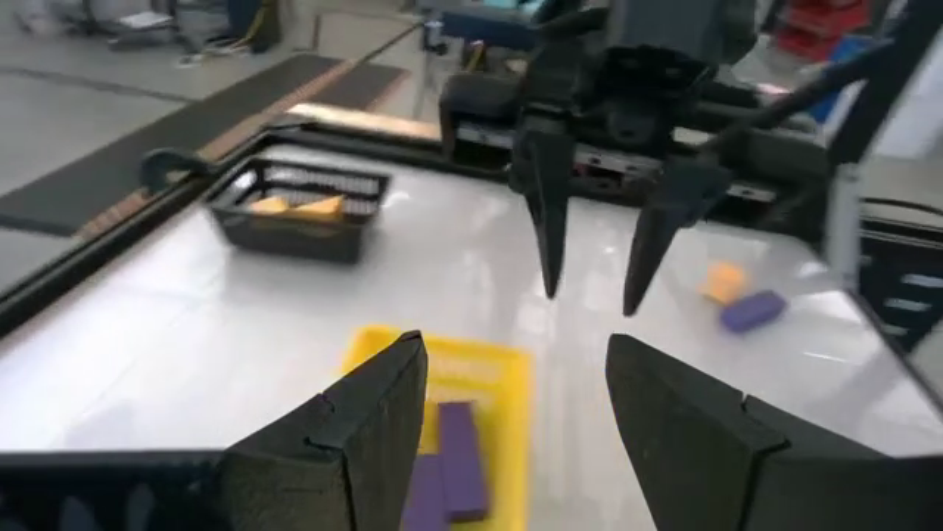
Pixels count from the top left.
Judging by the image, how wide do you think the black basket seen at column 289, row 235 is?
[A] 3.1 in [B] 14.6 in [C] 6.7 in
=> C
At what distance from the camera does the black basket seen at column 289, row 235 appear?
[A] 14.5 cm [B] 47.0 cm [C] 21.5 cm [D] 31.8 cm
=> B
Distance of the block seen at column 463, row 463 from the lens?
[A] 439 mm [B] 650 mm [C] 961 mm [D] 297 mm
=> D
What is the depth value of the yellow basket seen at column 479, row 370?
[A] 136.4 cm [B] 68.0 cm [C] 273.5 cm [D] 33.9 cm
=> D
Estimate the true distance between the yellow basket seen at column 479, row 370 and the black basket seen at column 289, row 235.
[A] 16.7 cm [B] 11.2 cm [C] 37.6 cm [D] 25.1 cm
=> D
